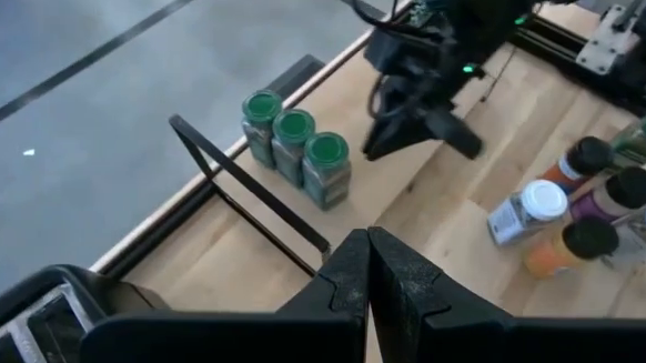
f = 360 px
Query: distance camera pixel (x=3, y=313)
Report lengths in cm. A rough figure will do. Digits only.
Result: 28
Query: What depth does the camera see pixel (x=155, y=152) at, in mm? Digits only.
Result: 1448
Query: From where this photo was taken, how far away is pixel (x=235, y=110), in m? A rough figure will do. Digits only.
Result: 1.54
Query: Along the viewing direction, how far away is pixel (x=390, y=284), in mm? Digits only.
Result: 77
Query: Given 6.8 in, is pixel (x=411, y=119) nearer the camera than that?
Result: Nope
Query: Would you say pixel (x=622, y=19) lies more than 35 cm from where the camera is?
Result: Yep
